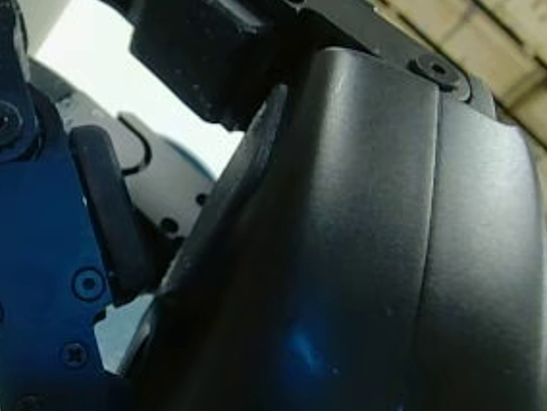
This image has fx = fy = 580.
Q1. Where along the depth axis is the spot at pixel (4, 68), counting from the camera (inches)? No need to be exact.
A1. 3 inches

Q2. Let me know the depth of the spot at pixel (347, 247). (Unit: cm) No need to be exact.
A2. 6 centimetres

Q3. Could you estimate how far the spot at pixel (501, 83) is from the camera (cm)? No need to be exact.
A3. 371 centimetres

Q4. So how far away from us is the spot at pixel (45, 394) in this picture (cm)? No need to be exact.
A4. 7 centimetres

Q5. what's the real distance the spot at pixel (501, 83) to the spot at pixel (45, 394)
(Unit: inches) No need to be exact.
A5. 155 inches

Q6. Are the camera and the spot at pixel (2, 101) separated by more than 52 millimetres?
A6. yes

